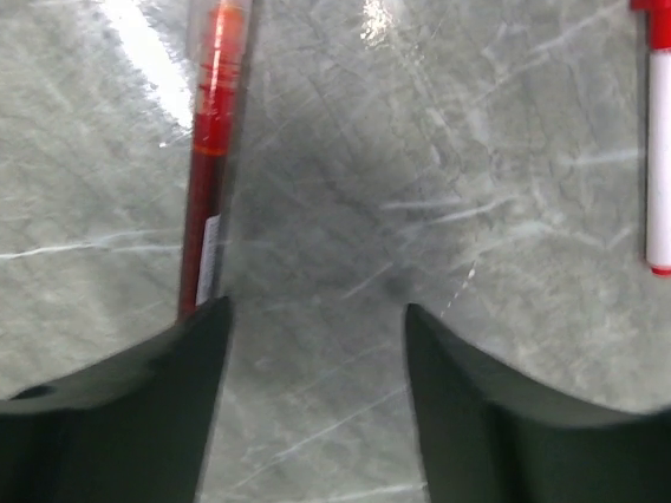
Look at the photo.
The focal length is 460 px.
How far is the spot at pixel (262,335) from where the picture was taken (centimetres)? roughly 16.1 centimetres
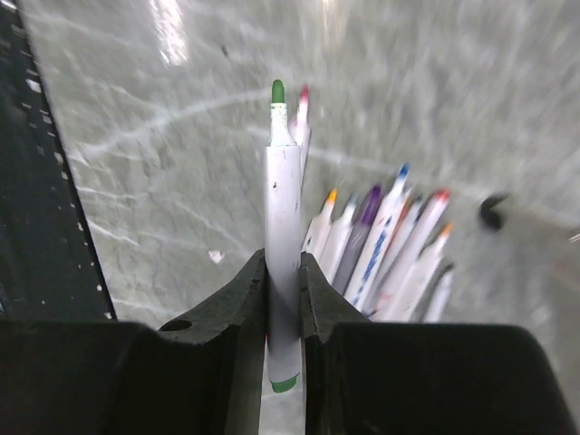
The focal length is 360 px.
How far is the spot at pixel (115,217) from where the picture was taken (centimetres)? roughly 21.2 centimetres
